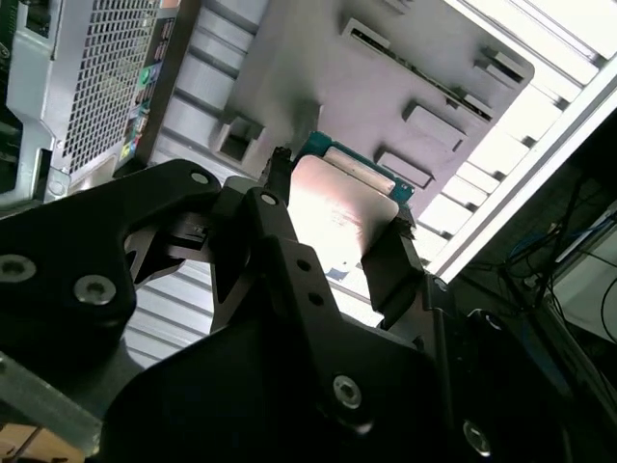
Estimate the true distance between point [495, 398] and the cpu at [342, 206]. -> 81 mm
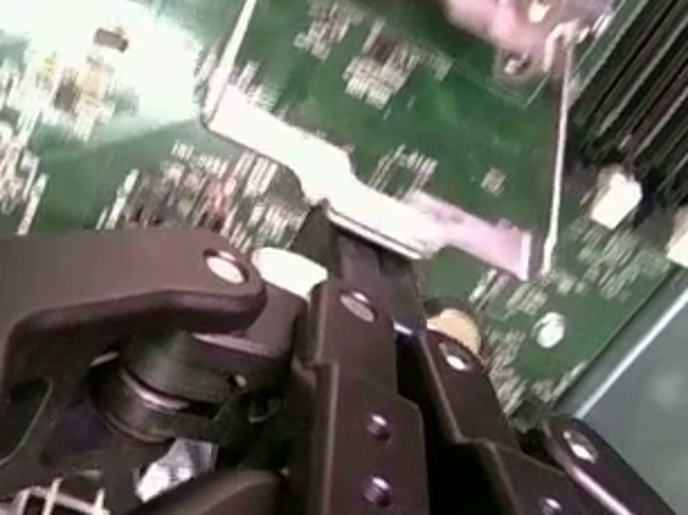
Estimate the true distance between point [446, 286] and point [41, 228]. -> 97 mm
